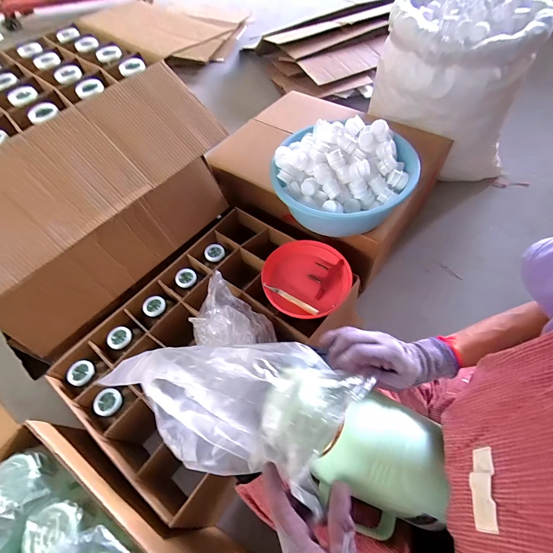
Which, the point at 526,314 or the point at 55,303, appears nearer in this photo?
the point at 526,314

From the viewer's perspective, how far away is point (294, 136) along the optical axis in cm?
87.8

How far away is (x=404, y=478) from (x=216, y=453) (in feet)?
0.733

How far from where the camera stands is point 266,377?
0.332 meters

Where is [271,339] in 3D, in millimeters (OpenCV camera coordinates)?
(-12, 152, 727)

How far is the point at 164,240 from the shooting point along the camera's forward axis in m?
0.885

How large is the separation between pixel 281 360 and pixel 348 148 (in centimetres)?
65.5

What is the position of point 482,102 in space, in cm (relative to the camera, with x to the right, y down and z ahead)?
(69.1, -58.5, 101.4)

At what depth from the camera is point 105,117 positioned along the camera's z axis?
0.628 m

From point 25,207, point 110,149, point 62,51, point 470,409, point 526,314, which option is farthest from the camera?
point 62,51

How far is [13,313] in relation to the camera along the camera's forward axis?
0.711m

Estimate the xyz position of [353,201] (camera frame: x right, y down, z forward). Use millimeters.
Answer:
(200, -196, 791)

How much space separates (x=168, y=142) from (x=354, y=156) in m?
0.469

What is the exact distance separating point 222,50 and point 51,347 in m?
2.420

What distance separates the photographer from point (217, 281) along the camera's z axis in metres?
0.775

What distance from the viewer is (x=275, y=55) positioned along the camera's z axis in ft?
6.896

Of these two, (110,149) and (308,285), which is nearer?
(110,149)

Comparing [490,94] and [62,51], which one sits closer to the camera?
[62,51]

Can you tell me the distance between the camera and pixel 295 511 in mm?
309

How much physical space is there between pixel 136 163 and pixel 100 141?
0.078 metres

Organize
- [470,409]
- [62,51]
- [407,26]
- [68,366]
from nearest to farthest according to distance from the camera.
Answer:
[470,409]
[68,366]
[62,51]
[407,26]

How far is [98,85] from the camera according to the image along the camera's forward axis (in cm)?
67.4

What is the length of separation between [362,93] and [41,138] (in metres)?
1.929
